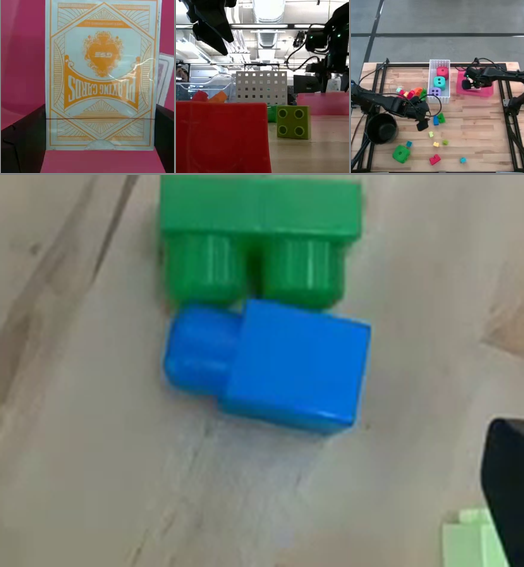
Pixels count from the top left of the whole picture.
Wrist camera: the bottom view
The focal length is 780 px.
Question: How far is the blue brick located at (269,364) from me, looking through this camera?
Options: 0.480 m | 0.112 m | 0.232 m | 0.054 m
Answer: 0.232 m

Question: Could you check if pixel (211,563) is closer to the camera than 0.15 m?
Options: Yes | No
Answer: No

